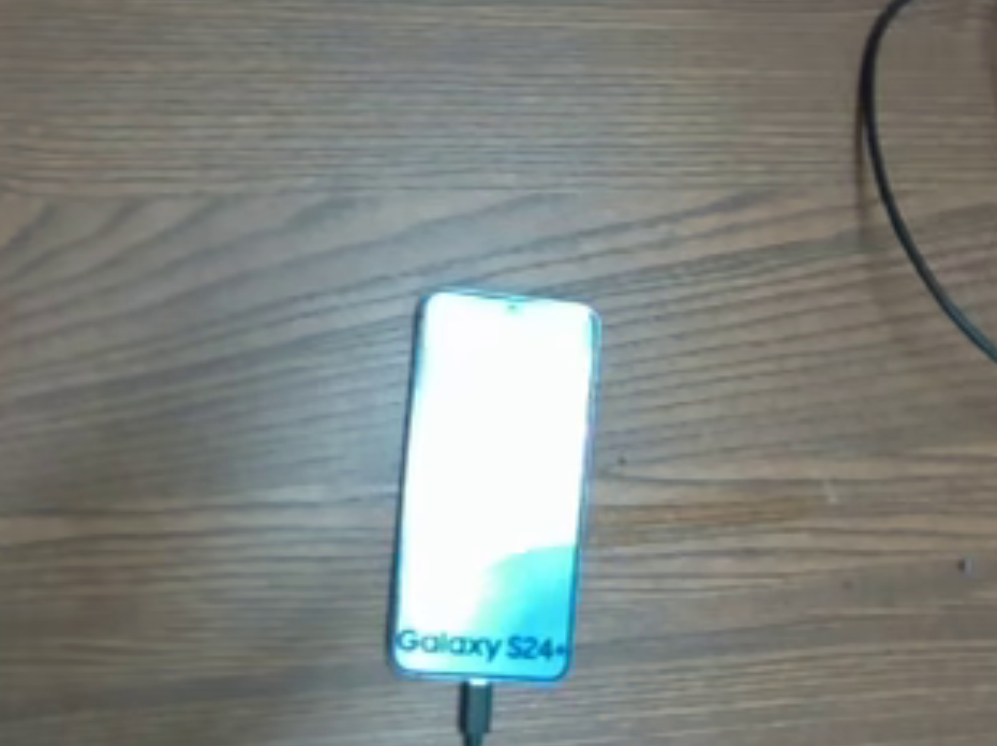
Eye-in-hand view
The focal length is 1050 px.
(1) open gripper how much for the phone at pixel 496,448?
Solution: I'd put it at 75mm.
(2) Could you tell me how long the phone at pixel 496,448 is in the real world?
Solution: About 158mm.
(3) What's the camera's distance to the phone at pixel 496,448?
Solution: Maybe 434mm.
